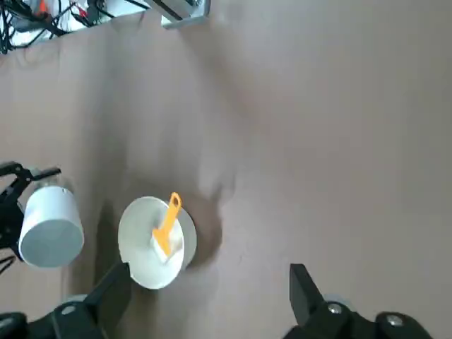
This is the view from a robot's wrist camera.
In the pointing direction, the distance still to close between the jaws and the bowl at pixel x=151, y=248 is 24.3 cm.
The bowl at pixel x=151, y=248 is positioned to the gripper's left.
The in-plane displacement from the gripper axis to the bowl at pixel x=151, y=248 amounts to 10.5 cm left and 9.0 cm down.
